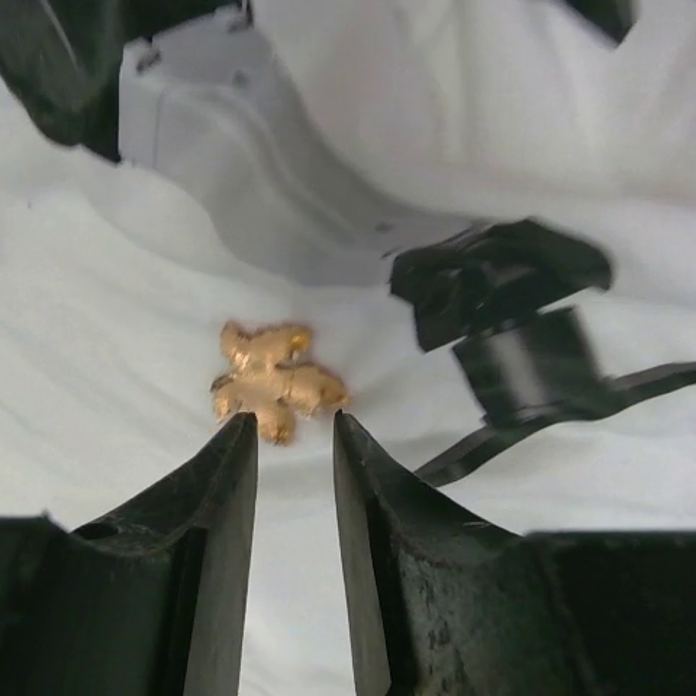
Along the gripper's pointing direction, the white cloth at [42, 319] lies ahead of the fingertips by 1.8 in.
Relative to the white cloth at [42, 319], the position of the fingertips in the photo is lower.
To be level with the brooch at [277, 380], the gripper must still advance 1.3 in.
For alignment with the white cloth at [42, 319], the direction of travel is left.
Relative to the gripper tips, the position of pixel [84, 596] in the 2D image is lower.
